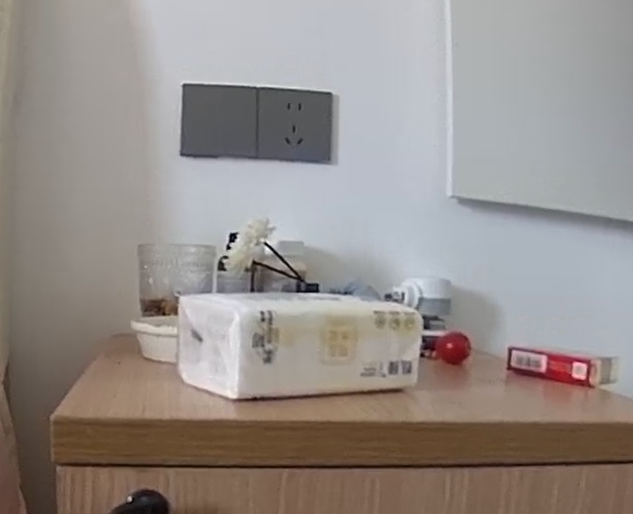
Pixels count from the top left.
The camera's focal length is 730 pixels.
Tell me the distance from the viewpoint to pixel (610, 330). Report lengths in m.
approx. 0.90 m
In this picture, how far from the camera is pixel (624, 277)? Report lengths in m.
approx. 0.91 m
Please estimate how far pixel (610, 330) lies from pixel (624, 277). Report lengths in m.
approx. 0.07 m
In the actual world, pixel (164, 92) is how far from pixel (385, 319)? Report lengths in m.
approx. 0.46 m
How far off is pixel (462, 405) from pixel (349, 268)? Report lengths in m.
approx. 0.41 m
